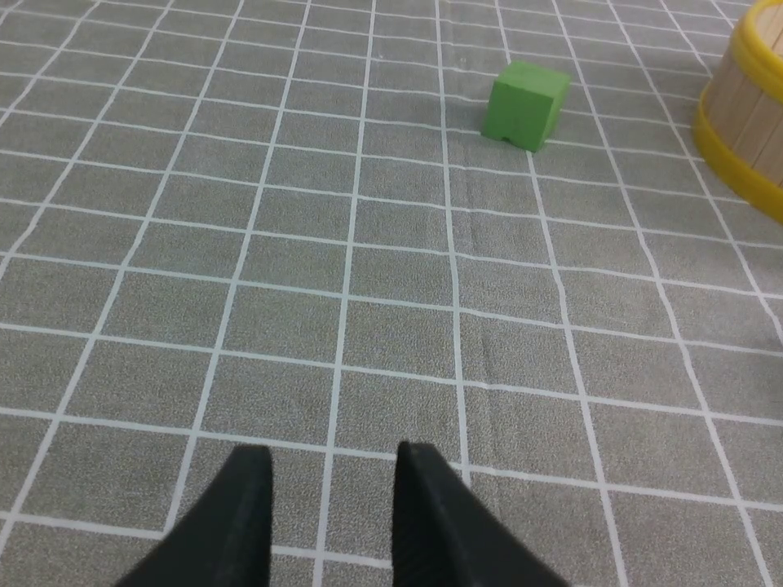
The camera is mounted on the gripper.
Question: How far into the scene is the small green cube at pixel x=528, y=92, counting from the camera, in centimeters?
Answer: It's 40.8 centimeters away.

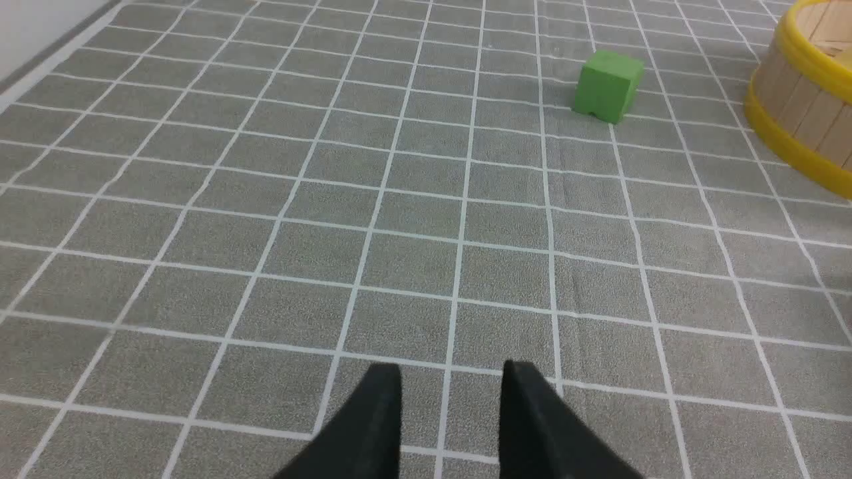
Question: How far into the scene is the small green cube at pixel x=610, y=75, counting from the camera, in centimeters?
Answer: It's 40.8 centimeters away.

